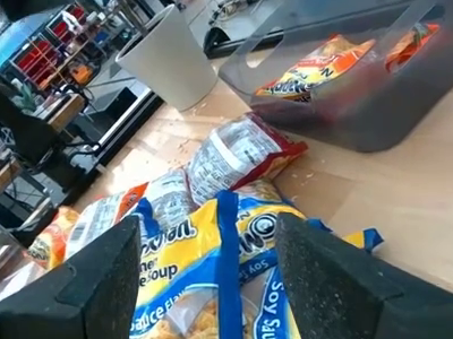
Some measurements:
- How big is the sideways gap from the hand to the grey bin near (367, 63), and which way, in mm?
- Close to 123 millimeters to the right.
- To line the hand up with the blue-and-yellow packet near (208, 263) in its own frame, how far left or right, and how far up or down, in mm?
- It's 9 millimeters to the right and 68 millimeters down.
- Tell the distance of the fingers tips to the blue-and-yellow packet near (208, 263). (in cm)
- 10.7 centimeters in a straight line.
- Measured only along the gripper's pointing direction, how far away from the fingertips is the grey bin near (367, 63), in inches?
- 6.6 inches or so.
